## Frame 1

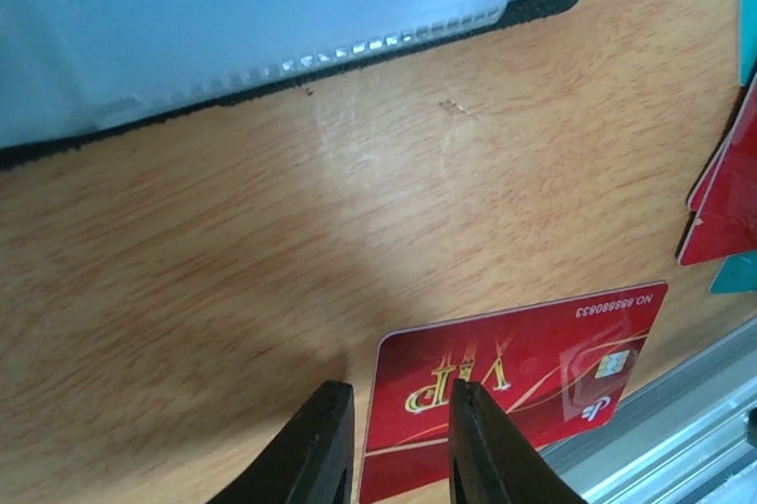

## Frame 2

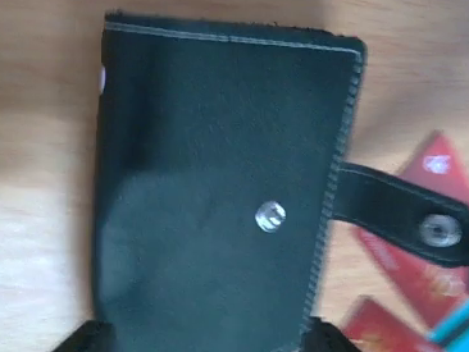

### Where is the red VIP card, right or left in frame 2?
Right.

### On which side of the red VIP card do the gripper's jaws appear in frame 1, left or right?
Left.

